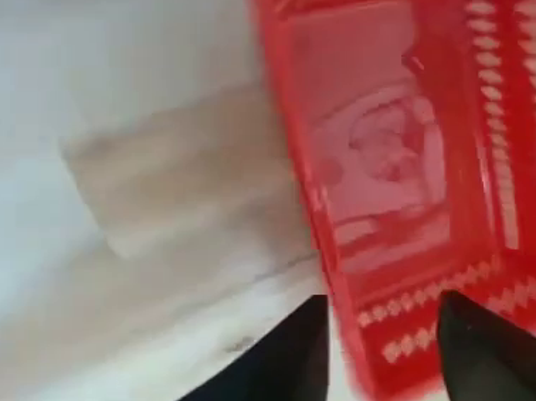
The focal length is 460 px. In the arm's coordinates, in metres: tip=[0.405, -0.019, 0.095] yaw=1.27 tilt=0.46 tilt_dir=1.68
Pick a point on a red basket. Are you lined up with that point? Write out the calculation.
Red basket: at (436, 78)
Where the gripper would land: (262, 236)
Gap right in the image ≈ 0.075 m
Gap up in the image ≈ 0.071 m
Image right, in the arm's axes = (cos(yaw), sin(yaw)) = (cos(1.27), sin(1.27)) = (0.296, 0.955)
Image up, in the arm's axes = (-sin(yaw), cos(yaw)) = (-0.955, 0.296)
Move = gap right × image right + gap up × image up = 0.075 × (0.296, 0.955) + 0.071 × (-0.955, 0.296) = (-0.046, 0.093) m
Target = tip + move = (0.405, -0.019) + (-0.046, 0.093) = (0.359, 0.074) m
Distance to move = √((-0.046)² + 0.093²) = 0.104 m
Lined up (within 0.02 m)? 0.104 ≥ 0.02, so no
